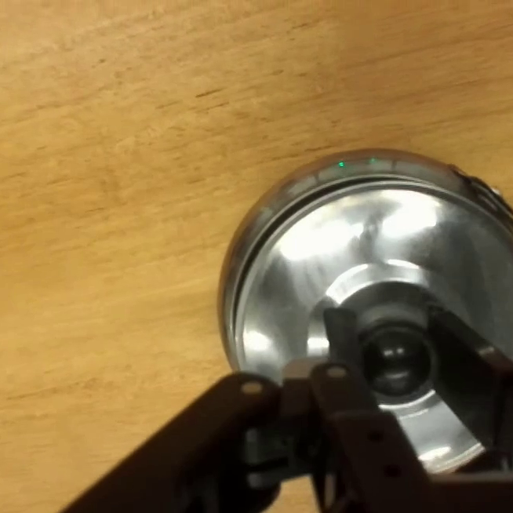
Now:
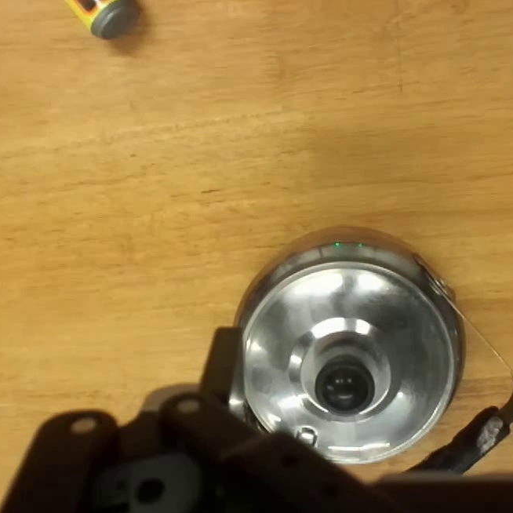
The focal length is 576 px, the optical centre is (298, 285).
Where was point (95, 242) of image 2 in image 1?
[68, 183]
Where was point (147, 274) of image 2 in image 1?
[140, 215]
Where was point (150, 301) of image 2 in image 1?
[147, 251]
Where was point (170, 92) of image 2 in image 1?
out of view
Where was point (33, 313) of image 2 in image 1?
[0, 288]
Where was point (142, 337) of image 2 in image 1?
[143, 300]
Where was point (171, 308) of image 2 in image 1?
[175, 256]
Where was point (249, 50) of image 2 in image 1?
out of view
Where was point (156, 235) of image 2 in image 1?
[145, 162]
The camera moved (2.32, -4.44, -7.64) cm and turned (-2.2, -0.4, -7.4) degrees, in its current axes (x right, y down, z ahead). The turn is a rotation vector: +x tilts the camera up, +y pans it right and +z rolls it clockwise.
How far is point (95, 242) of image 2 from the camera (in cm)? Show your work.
In image 1: (68, 183)
Lens distortion: small
Without the rotation = (68, 183) rotated by (2.2, 0.4, 7.4) degrees = (87, 132)
Parallax in y = 132 - 242 = -110 px
Pixels from centre = 132 - 285 = -153 px
Depth = (focal length * move down - pixels from centre * move ahead) / parallax = (576 * (-4.44) - (-153) * (-7.64)) / (-110) = (-2557.44 - 1168.92) / (-110) = -3726.36 / (-110) = 33.9 cm
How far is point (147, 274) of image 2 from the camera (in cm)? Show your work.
In image 1: (140, 215)
Lens distortion: small
Without the rotation = (140, 215) rotated by (2.2, 0.4, 7.4) degrees = (155, 173)
Parallax in y = 173 - 274 = -101 px
Pixels from centre = 173 - 285 = -112 px
Depth = (focal length * move down - pixels from centre * move ahead) / parallax = (576 * (-4.44) - (-112) * (-7.64)) / (-101) = (-2557.44 - 855.68) / (-101) = -3413.12 / (-101) = 33.8 cm
